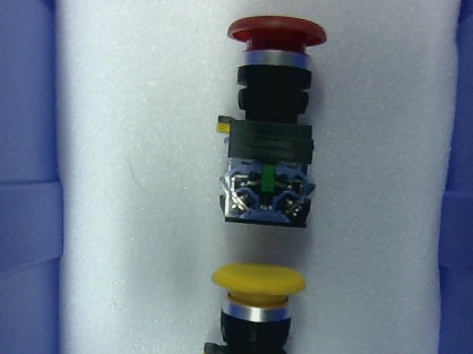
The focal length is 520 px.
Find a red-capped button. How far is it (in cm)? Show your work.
Position in the image: (278, 33)
Endpoints: (227, 31), (325, 35)
Apparent span = sqrt((325 - 227)^2 + (35 - 31)^2) = 98 px
True span ≈ 3.7 cm
Distance from the camera = focal length * true span / apparent span = 520 * 3.7 / 98 = 19.6 cm
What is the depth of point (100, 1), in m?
0.222
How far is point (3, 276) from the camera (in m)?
0.184
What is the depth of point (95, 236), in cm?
23.5
